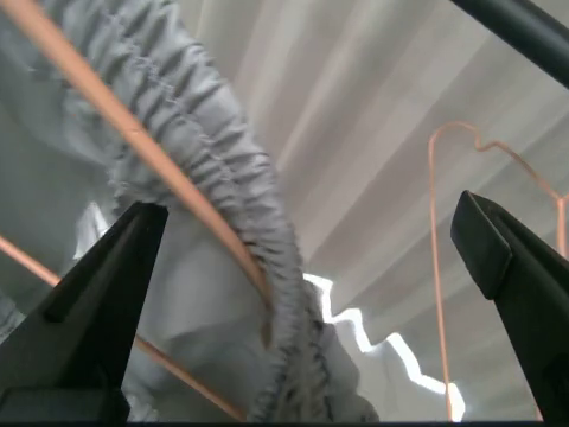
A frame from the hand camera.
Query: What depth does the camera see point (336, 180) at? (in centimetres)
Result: 116.1 centimetres
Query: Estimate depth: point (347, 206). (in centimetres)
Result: 117.6 centimetres
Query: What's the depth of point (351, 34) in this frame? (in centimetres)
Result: 93.1 centimetres
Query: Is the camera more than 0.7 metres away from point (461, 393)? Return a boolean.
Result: True
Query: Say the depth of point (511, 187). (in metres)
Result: 0.890 metres
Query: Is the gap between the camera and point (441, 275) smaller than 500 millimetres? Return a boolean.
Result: False
